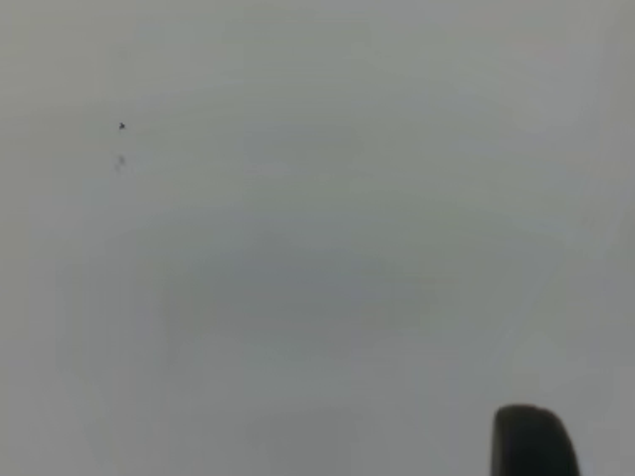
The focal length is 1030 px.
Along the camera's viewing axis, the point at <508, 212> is 0.526 m out.
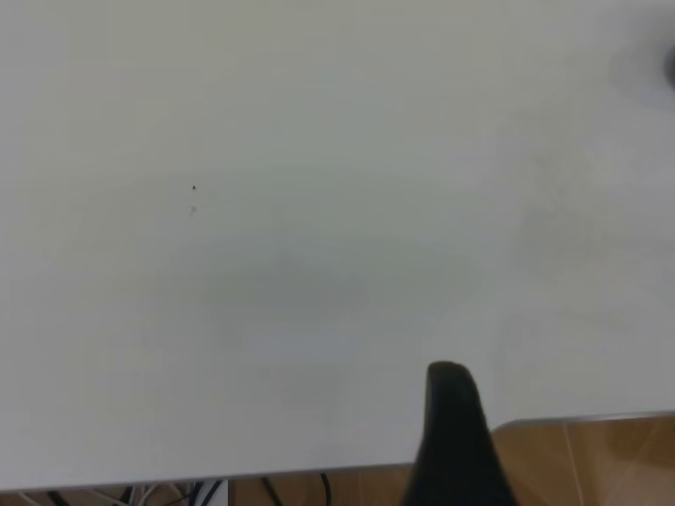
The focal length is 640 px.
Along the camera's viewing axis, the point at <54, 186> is 0.545 m out.
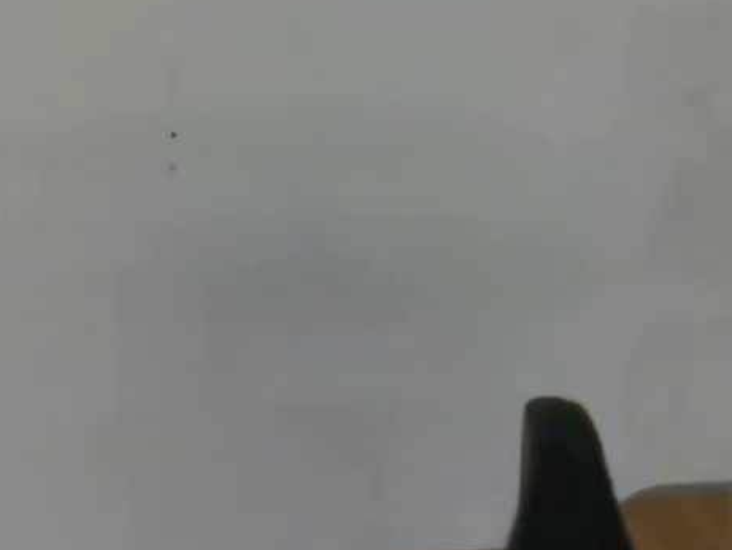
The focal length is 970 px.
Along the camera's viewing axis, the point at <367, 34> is 0.575 m out.
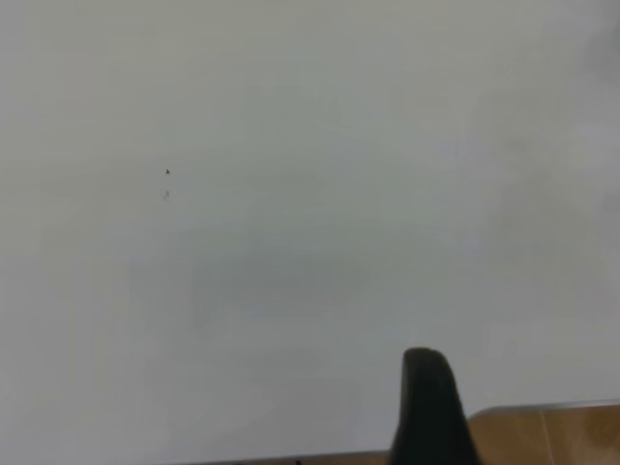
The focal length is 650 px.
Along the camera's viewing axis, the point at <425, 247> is 0.520 m out.
